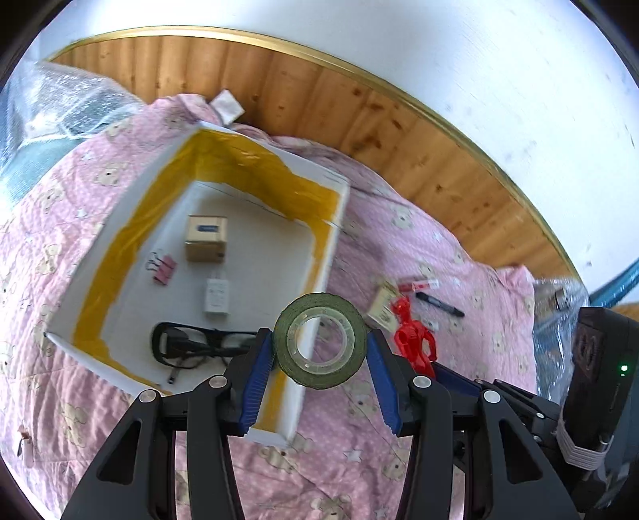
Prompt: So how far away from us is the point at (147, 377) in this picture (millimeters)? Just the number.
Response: 209

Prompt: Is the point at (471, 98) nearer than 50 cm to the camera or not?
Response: yep

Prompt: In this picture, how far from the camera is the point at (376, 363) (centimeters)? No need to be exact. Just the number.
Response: 10

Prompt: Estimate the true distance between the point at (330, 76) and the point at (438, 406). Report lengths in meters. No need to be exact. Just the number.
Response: 0.45

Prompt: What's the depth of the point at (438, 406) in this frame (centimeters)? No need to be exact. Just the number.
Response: 6

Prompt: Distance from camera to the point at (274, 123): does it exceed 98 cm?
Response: nope

